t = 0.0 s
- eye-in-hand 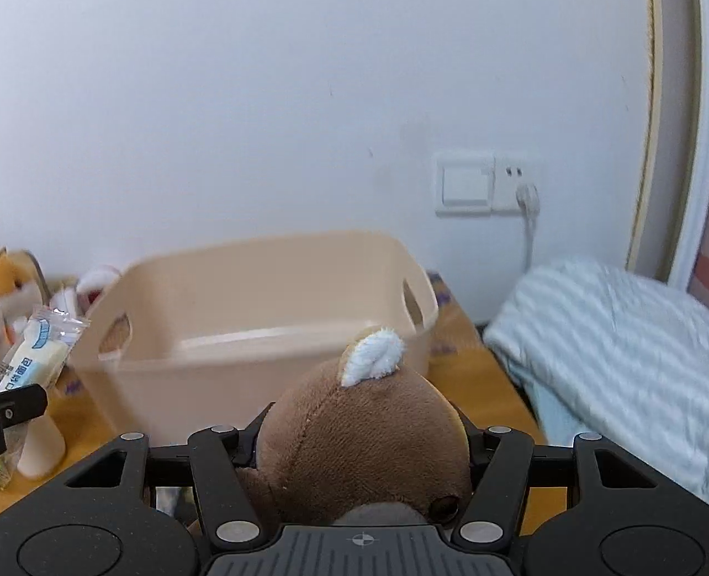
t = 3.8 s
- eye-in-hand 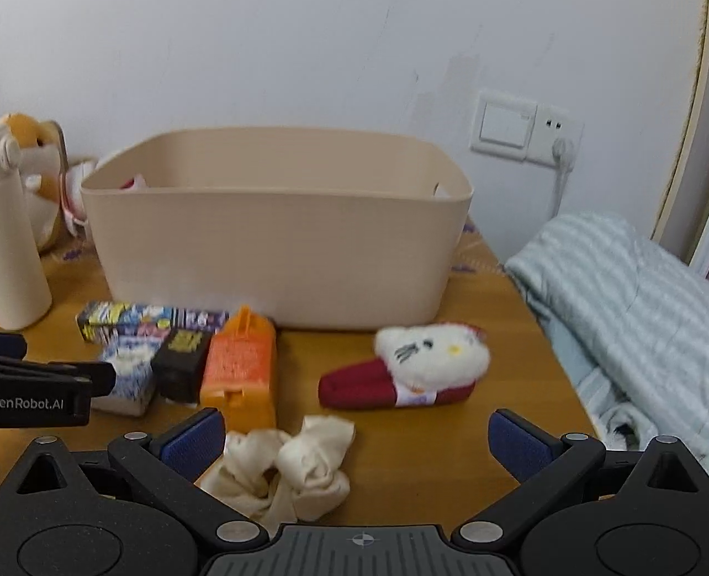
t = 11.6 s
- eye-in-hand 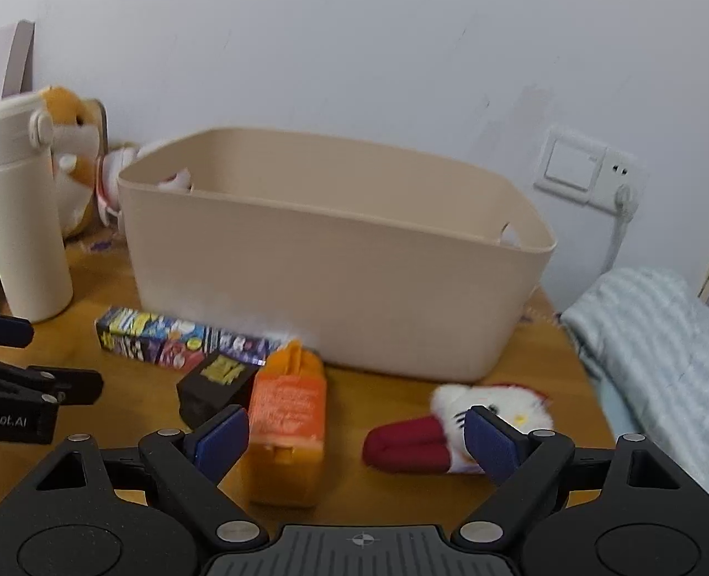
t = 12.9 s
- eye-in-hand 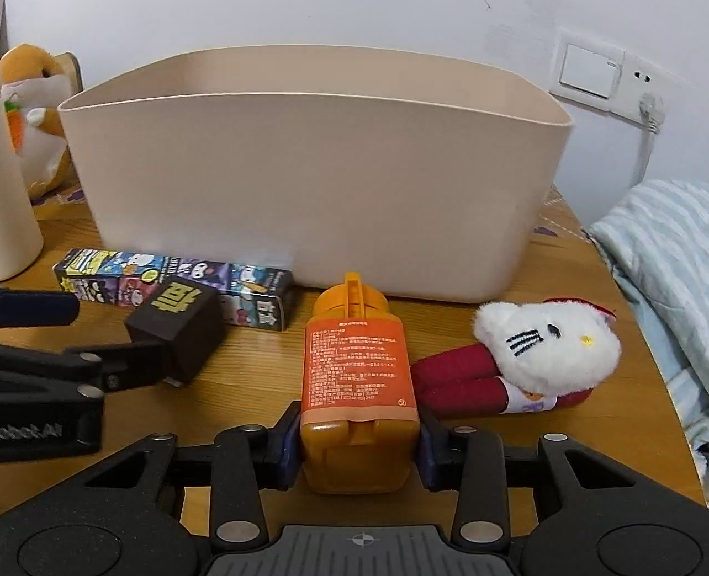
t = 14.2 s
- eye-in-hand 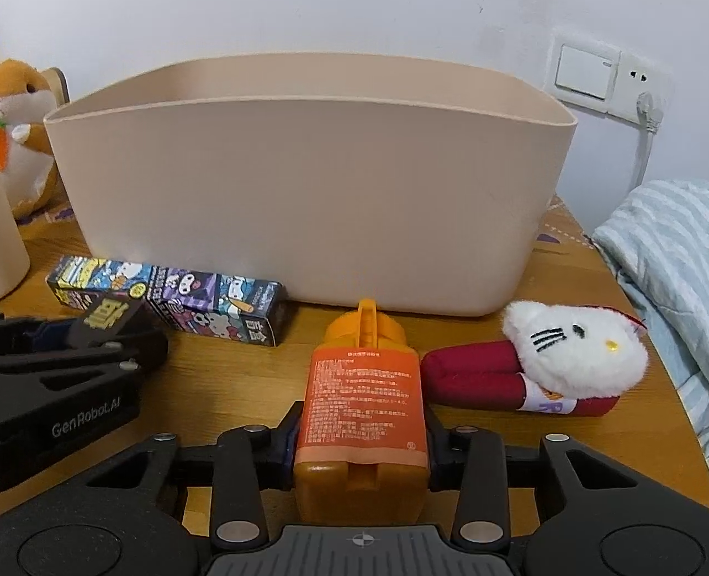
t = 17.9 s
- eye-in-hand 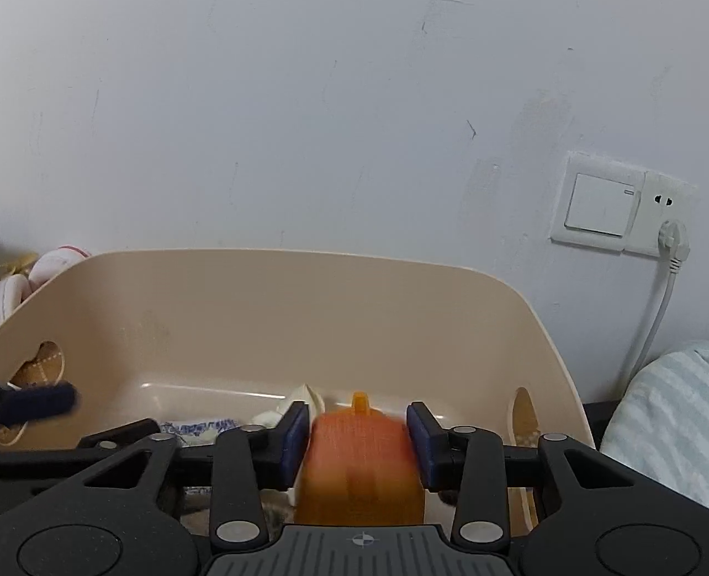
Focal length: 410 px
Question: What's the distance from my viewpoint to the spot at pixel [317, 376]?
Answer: roughly 10.9 inches

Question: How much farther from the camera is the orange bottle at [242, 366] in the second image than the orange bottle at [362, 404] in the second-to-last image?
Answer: 4.0 inches

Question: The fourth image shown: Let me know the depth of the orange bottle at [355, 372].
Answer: roughly 4.6 inches

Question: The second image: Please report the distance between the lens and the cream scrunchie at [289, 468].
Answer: roughly 6.8 inches

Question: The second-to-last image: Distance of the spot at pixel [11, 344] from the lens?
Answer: roughly 5.5 inches

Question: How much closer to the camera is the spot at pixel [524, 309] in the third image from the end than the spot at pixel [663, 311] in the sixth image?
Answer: 6.7 inches

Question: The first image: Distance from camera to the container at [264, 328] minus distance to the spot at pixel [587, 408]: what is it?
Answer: roughly 5.1 inches

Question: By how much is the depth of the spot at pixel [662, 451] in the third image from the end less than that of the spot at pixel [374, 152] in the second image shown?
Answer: 10.1 inches

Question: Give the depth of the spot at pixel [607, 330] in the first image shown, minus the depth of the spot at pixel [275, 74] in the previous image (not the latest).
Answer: 2.4 inches

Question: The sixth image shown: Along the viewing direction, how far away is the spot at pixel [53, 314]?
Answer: roughly 8.5 inches

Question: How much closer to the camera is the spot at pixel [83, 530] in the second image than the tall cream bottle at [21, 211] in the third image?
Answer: 6.8 inches

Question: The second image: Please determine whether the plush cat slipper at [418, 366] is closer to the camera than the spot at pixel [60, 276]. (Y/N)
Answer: Y

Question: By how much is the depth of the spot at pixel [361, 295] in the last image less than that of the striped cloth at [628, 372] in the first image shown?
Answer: 3.9 inches

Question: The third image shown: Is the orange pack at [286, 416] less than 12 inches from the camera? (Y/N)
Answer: Y

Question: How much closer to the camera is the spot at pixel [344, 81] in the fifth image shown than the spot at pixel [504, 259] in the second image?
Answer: 12.4 inches

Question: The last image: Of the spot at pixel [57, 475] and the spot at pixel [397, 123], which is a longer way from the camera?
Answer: the spot at pixel [397, 123]

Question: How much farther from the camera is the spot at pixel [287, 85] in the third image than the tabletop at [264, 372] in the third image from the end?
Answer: 10.6 inches

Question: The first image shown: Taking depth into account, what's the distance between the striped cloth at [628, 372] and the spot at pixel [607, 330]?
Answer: roughly 2.1 inches

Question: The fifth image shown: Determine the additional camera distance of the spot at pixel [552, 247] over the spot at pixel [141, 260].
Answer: roughly 3.5 inches

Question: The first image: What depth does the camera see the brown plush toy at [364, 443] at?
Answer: roughly 3.2 inches

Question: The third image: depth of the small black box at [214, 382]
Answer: roughly 8.4 inches

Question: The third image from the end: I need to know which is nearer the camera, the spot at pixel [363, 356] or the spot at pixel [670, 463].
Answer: the spot at pixel [363, 356]

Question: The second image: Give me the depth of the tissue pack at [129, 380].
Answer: roughly 9.0 inches

